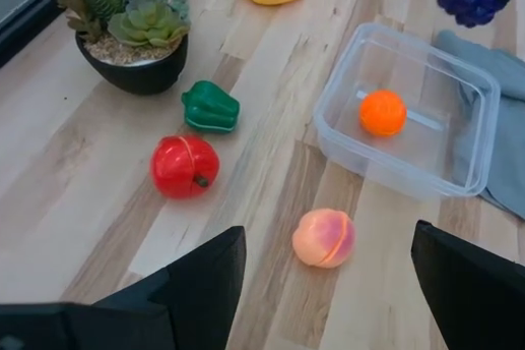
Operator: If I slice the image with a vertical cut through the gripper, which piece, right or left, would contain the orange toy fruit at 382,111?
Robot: right
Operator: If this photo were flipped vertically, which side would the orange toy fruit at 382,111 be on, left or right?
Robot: right
